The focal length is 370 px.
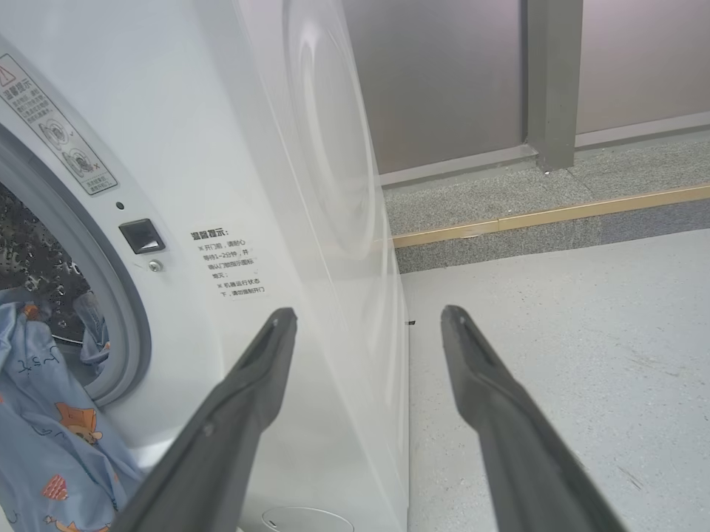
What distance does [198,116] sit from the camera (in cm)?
18.0

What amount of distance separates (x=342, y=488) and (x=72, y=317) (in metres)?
0.37

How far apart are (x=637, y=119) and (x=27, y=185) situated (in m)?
1.33

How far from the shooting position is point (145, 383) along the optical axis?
336mm

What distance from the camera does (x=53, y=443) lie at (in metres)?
0.34

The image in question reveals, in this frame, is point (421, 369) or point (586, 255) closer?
point (421, 369)

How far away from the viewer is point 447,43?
3.114ft

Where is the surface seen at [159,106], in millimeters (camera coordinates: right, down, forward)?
(-95, -78, 178)

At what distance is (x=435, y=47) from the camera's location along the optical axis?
0.96m

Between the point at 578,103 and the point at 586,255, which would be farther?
the point at 578,103

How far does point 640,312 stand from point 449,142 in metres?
0.68

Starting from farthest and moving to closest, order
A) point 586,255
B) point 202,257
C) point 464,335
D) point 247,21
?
point 586,255
point 202,257
point 247,21
point 464,335

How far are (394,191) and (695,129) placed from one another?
90.4 centimetres

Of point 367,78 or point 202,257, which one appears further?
point 367,78

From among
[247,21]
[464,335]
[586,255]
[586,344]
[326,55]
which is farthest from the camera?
[586,255]

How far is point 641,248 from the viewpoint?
0.82m

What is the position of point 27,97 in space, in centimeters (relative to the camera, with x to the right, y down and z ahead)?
(-18.1, -9.3, 19.9)

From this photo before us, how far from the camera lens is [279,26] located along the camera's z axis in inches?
9.44

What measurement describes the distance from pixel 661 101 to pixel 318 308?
1238 mm

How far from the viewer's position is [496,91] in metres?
1.00

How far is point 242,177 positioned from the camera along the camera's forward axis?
195mm

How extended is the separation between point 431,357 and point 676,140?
0.98m

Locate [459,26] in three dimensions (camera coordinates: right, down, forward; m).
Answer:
(0.272, -0.626, 0.924)
